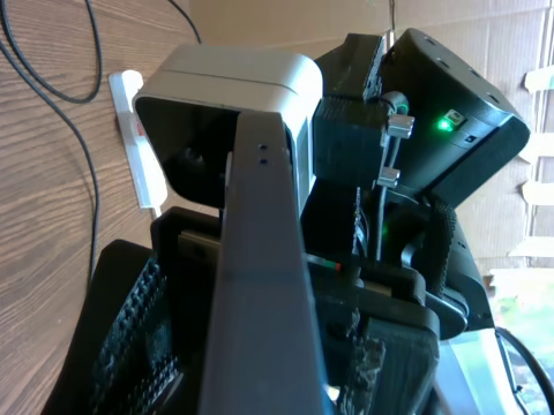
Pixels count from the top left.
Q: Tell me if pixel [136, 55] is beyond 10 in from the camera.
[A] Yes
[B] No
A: [A]
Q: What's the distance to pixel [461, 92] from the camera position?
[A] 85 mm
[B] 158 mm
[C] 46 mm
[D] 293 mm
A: [B]
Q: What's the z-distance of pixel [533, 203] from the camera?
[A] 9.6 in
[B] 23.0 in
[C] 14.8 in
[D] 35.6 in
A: [D]
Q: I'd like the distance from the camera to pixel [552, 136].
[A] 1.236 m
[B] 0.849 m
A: [B]
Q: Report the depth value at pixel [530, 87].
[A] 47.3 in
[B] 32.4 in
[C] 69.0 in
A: [B]
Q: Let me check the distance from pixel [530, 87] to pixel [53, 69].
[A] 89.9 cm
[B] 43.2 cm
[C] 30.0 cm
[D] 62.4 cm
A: [A]
